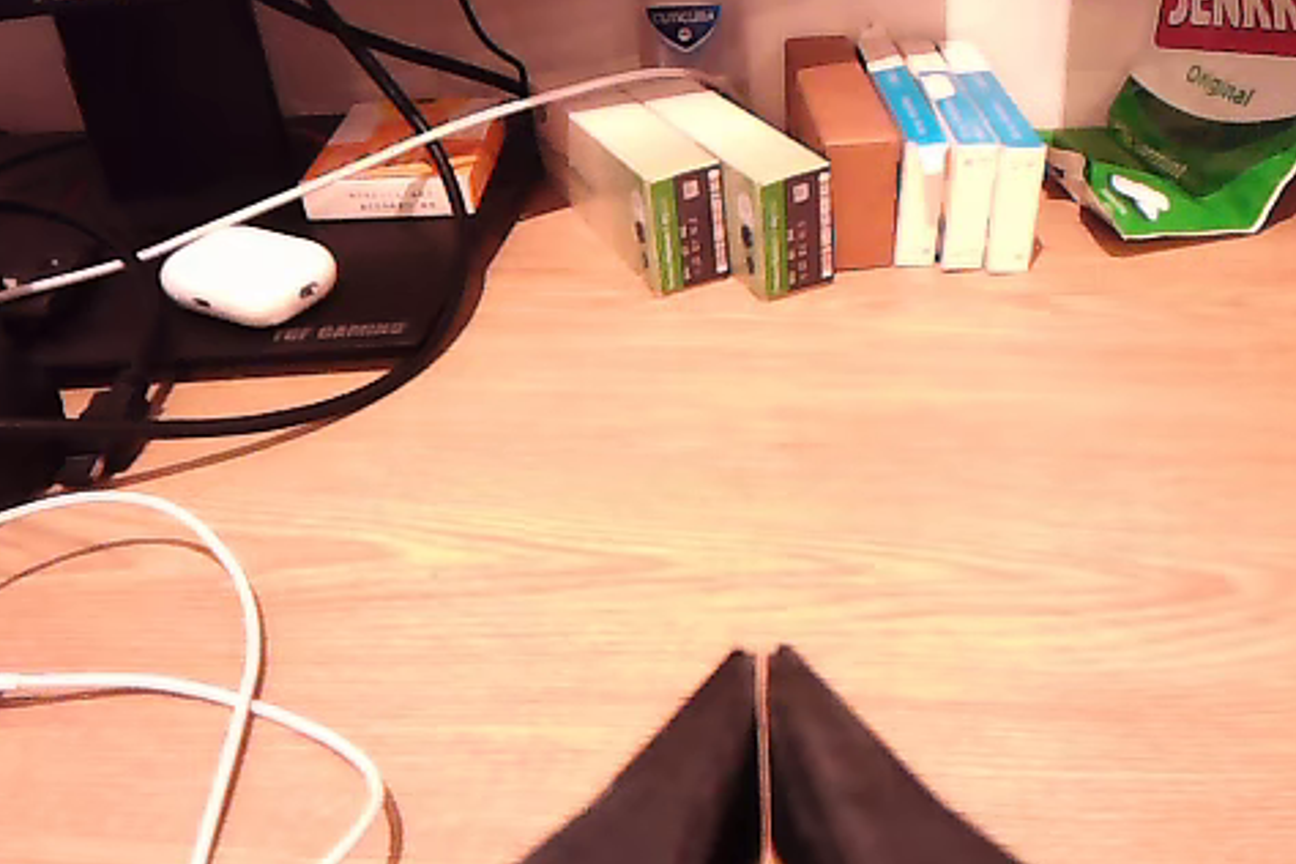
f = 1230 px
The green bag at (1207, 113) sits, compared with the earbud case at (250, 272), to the right in the photo.
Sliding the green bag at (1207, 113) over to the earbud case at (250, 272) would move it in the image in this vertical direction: down.
